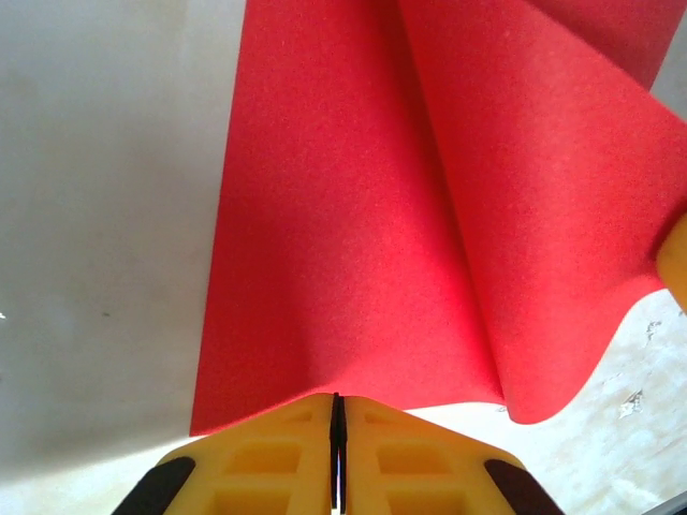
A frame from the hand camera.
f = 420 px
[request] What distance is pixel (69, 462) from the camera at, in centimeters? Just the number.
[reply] 8.4
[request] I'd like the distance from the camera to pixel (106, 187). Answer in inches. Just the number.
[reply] 2.6
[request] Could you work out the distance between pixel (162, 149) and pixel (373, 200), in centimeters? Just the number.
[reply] 3.9
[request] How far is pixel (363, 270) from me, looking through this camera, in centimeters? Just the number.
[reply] 9.1
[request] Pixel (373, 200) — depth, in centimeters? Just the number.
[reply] 8.4
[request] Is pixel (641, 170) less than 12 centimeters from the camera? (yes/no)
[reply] Yes.
